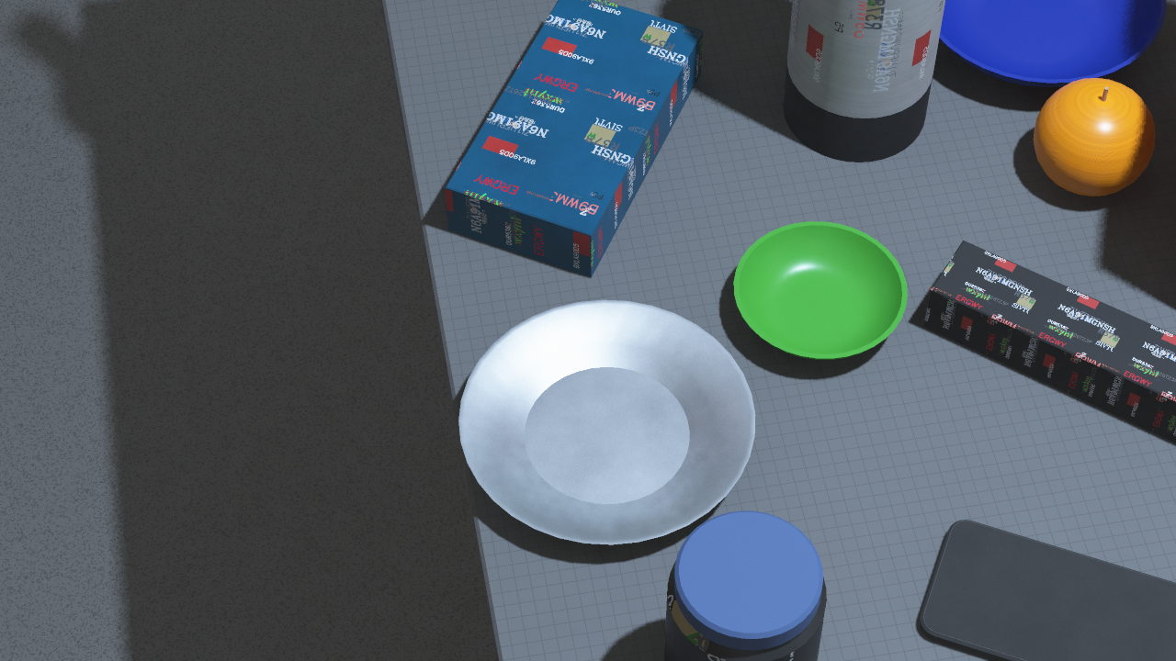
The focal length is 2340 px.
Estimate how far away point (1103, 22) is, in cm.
148.0
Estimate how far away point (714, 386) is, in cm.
130.2
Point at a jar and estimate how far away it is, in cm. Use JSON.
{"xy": [745, 592], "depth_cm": 111.4}
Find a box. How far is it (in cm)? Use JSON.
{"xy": [575, 133], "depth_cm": 137.9}
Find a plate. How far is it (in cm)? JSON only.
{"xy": [606, 421], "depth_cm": 130.0}
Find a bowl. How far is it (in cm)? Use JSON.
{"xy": [820, 290], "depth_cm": 135.5}
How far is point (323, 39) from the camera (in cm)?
245.9
